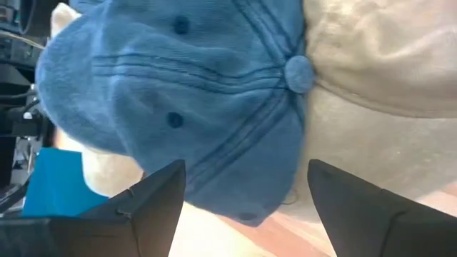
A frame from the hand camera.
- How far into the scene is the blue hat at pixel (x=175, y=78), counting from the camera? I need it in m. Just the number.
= 0.121
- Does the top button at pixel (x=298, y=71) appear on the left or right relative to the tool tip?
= right
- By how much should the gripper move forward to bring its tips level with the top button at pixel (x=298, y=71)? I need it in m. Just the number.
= 0.026
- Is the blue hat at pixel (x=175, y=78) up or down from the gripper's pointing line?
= up
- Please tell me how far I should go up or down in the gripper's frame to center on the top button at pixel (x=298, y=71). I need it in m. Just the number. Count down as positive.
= -0.042
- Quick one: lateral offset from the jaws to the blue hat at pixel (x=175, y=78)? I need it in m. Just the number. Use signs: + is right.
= -0.037
